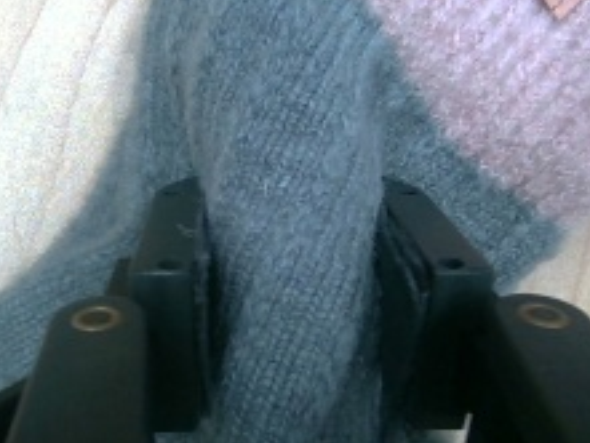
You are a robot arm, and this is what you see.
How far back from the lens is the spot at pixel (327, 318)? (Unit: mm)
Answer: 84 millimeters
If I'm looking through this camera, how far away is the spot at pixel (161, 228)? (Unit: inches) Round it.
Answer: 3 inches
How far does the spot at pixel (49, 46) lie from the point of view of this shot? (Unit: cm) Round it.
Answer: 12 centimeters
